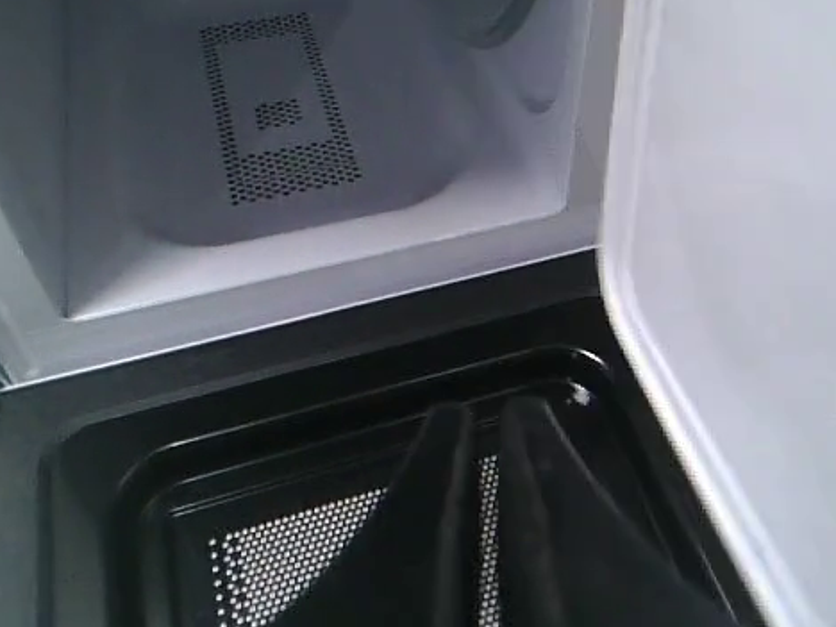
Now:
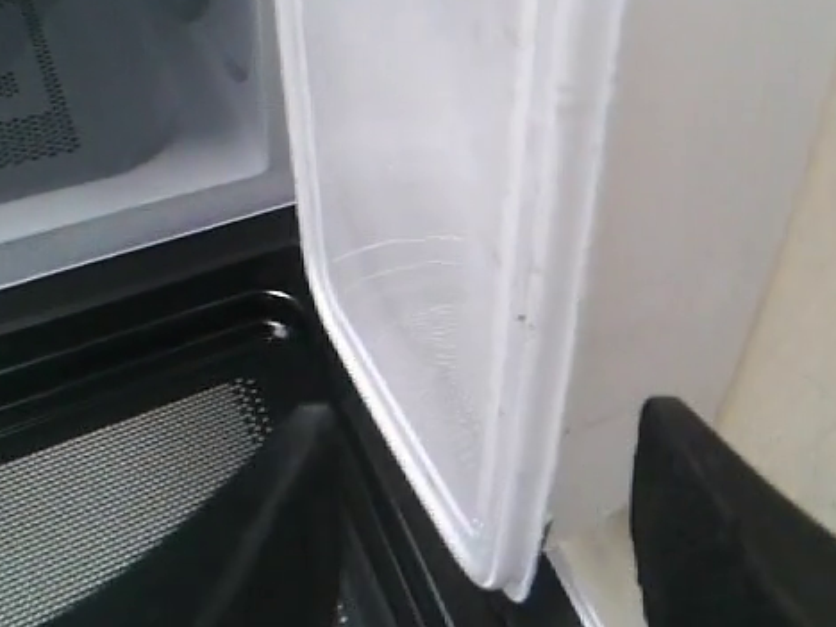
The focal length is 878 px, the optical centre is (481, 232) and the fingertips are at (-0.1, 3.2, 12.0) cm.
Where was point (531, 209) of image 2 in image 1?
out of view
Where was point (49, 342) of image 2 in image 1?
[338, 383]
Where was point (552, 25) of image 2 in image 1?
out of view
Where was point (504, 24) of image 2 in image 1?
out of view
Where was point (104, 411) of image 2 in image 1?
[392, 467]
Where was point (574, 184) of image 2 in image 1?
out of view
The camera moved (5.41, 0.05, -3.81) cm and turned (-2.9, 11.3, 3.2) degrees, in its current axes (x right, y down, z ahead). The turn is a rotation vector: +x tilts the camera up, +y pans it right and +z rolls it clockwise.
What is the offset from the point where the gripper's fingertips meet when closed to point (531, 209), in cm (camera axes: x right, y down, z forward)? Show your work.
In image 1: out of view, so can't triangulate
Depth ≈ 14.1 cm
Right of the camera = (x − centre x) × depth / focal length = (531 − 481) × 14.1 / 878 = 0.8 cm
Down from the camera = (y − centre y) × depth / focal length = (209 − 232) × 14.1 / 878 = -0.4 cm
From the fingertips = (right, down, depth) − fingertips = (0.8, -0.4, 14.1) − (-0.1, 3.2, 12.0) = (0.9, -3.6, 2.1) cm
Would closing now pinch that exact spot? no
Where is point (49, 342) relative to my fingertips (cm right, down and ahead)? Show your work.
In image 1: (338, 383)
Lens distortion: small
Corrected for the turn = (338, 383) rotated by (2.9, -11.3, -3.2) degrees = (162, 357)
Shift in x = 162 − 49 = 113 px
Pixels from centre = 162 − 481 = -319 px
Depth = (focal length × move right − pixels from centre × move ahead) / shift = (878 × 5.41 − (-319) × (-3.81)) / 113 = (4749.98 − 1215.39) / 113 = 3534.59 / 113 = 31.3 cm
Right of the camera ≈ -15.2 cm
Down from the camera ≈ 3.8 cm
From the fingertips = (right, down, depth) − fingertips = (-15.2, 3.8, 31.3) − (-0.1, 3.2, 12.0) = (-15.1, 0.6, 19.3) cm
Would closing now pinch that exact spot? no
